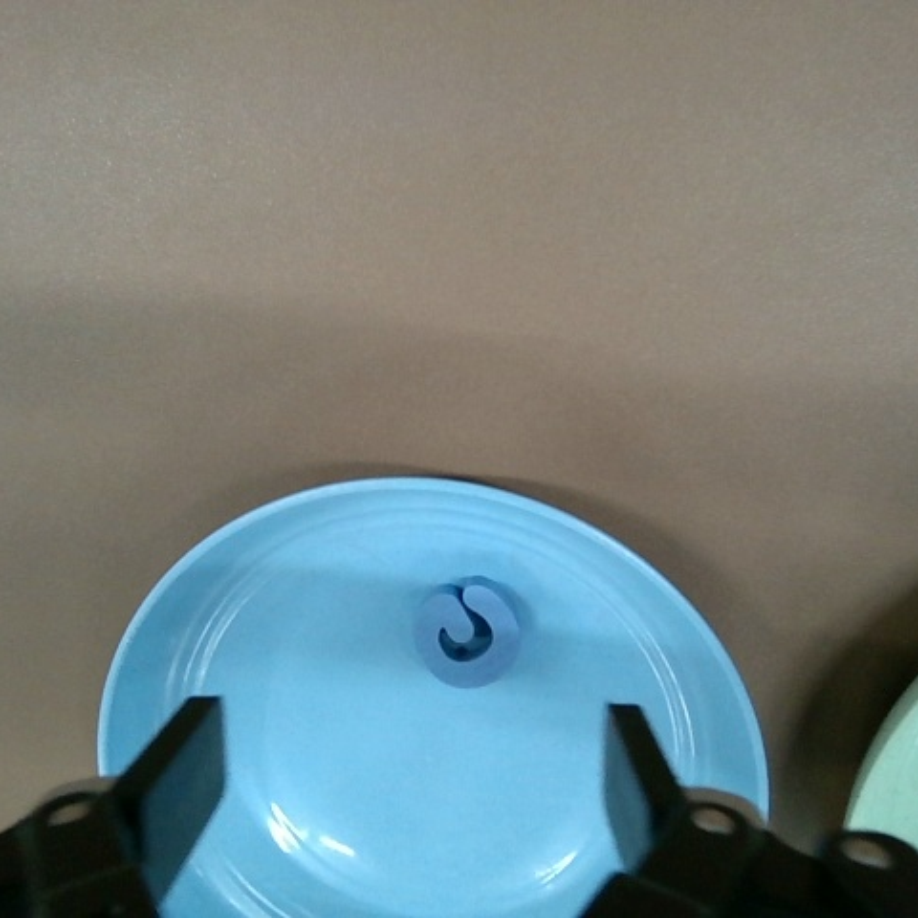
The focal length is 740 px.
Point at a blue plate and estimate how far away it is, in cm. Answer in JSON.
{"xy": [393, 792], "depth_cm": 23.9}
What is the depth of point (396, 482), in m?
0.19
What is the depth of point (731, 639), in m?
0.22
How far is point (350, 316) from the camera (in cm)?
21.1
